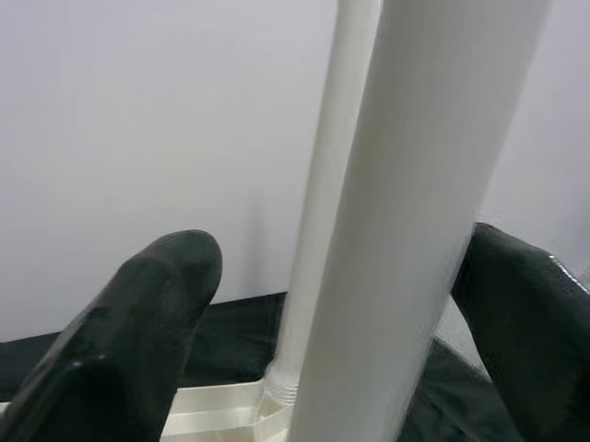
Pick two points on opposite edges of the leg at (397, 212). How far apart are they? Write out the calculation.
Physical size ~ 2.8 cm
Opposite edges: (342, 193), (469, 237)
Apparent size = sqrt((469 - 342)**2 + (237 - 193)**2) = 134 px
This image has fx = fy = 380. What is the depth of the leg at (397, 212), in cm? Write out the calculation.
Distance = focal length * physical size / apparent size = 380 * 2.8 / 134 = 7.9 cm
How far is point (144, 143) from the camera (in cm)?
42.9
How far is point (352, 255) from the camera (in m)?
0.079
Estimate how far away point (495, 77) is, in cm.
6.5
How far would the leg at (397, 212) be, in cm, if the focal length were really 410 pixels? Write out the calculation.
Distance = focal length * physical size / apparent size = 410 * 2.8 / 134 = 8.6 cm
